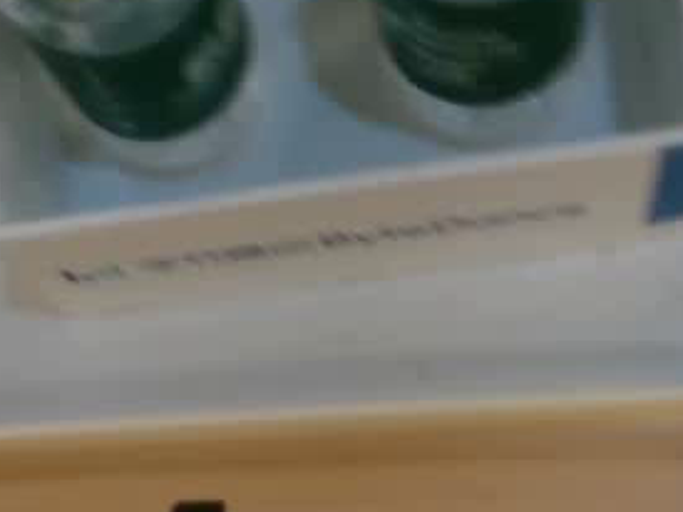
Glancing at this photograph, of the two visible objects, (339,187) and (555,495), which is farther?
(555,495)

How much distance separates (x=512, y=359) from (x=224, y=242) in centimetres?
9.6

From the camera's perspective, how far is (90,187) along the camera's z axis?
0.48 meters

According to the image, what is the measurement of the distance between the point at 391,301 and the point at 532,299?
43 millimetres

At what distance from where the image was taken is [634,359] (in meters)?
0.44

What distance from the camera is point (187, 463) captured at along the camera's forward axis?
0.45 m

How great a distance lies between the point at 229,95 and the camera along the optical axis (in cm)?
43.9

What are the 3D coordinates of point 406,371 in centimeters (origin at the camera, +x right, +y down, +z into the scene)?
(1.9, 3.5, 45.2)

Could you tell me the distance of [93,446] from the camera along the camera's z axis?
45.5cm

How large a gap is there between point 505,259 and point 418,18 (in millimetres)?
94

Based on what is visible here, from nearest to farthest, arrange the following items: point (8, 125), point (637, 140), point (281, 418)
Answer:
point (637, 140), point (8, 125), point (281, 418)

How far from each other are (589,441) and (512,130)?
0.10 meters

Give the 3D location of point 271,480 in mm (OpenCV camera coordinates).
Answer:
(-21, 67, 447)

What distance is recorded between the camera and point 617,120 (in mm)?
460

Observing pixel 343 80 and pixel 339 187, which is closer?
pixel 339 187

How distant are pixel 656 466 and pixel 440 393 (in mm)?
65

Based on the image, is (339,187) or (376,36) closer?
(339,187)

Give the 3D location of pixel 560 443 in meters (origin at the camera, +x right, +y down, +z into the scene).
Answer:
(0.063, 0.055, 0.439)

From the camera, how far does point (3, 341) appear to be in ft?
1.54

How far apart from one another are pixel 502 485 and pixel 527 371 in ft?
0.11

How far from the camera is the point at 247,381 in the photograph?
0.46 m

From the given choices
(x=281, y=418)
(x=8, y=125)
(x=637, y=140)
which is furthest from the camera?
(x=281, y=418)

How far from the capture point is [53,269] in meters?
0.42
